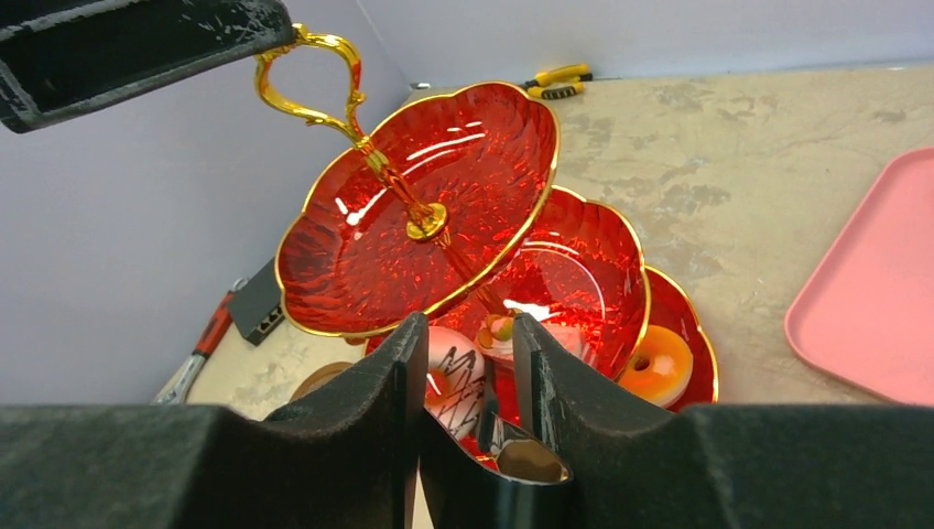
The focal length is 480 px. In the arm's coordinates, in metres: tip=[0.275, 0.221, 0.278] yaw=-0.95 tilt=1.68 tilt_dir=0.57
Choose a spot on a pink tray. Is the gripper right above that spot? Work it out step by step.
Pink tray: pixel (860, 313)
Where the gripper would land: below the image
Gap right in the image ≈ 0.183 m
Gap up in the image ≈ 0.122 m
Image right, in the arm's axes = (cos(yaw), sin(yaw)) = (cos(-0.95), sin(-0.95)) = (0.582, -0.813)
Image up, in the arm's axes = (-sin(yaw), cos(yaw)) = (0.813, 0.582)
Move = gap right × image right + gap up × image up = 0.183 × (0.582, -0.813) + 0.122 × (0.813, 0.582) = (0.206, -0.078) m
New position = tip + move = (0.275, 0.221) + (0.206, -0.078) = (0.481, 0.143) m
Distance to move = √(0.206² + (-0.078)²) = 0.220 m
Lined up (within 0.02 m)? 0.220 ≥ 0.02, so no
